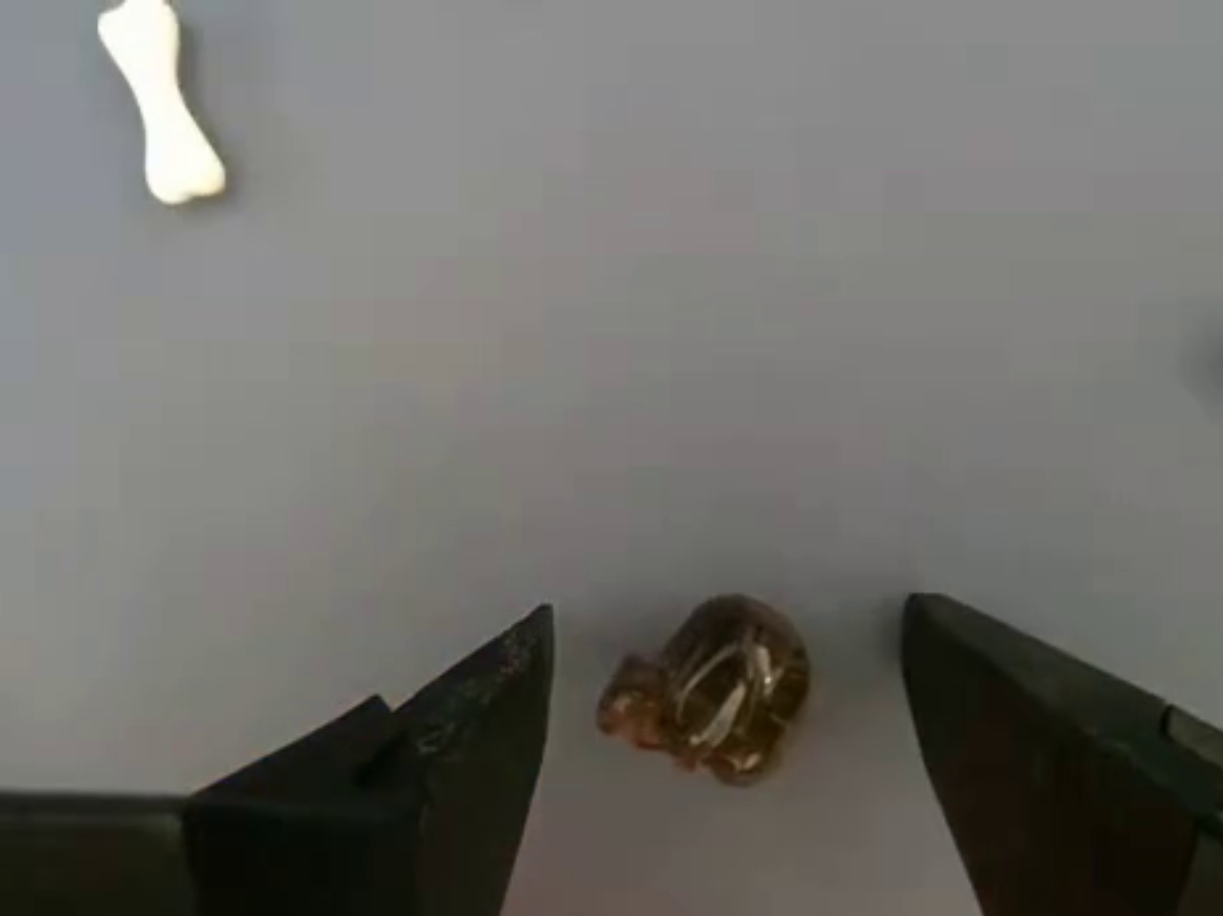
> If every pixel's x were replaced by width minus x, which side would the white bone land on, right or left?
Right.
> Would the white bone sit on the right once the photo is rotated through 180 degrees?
Yes.
